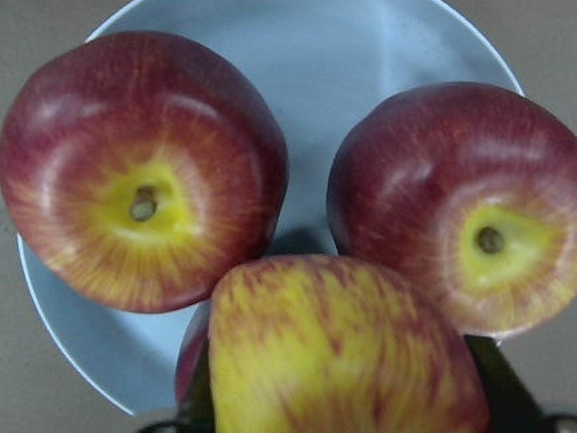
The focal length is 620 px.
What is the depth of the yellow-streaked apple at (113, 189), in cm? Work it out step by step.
Actual span ≈ 7.1 cm
Edges: (34, 253), (249, 82)
Span in the image = √((249 − 34)² + (253 − 82)²) = 275 px
Depth = focal length × actual span / span in the image = 620 × 7.1 / 275 = 16.0 cm
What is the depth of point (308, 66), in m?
0.213
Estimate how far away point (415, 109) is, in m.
0.174
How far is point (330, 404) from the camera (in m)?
0.103
